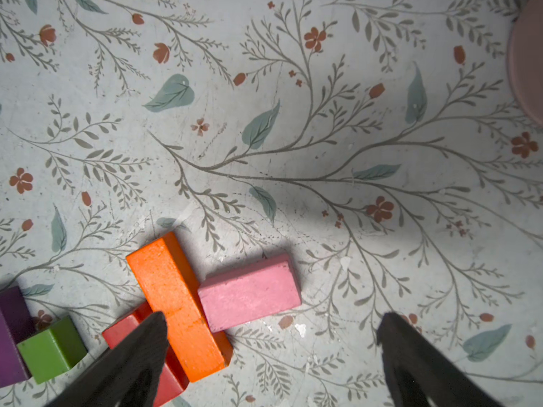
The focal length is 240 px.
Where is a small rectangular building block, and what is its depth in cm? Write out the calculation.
Pixel: (161, 269)
Endpoints: (149, 244), (214, 372)
Apparent size = √((214 − 149)² + (372 − 244)²) = 144 px
Actual size ≈ 8.8 cm
Depth = focal length × actual size ÷ apparent size = 240 × 8.8 ÷ 144 = 14.7 cm
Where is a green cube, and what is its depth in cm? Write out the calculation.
Pixel: (52, 351)
Endpoints: (42, 330), (65, 372)
Apparent size = √((65 − 42)² + (372 − 330)²) = 48 px
Actual size ≈ 3.1 cm
Depth = focal length × actual size ÷ apparent size = 240 × 3.1 ÷ 48 = 15.5 cm
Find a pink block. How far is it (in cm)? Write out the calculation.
Pixel: (252, 292)
Endpoints: (203, 308), (295, 278)
Apparent size = √((295 − 203)² + (308 − 278)²) = 97 px
Actual size ≈ 6.1 cm
Depth = focal length × actual size ÷ apparent size = 240 × 6.1 ÷ 97 = 15.1 cm
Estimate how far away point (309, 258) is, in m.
0.159
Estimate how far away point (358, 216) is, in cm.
15.4
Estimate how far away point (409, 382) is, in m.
0.081
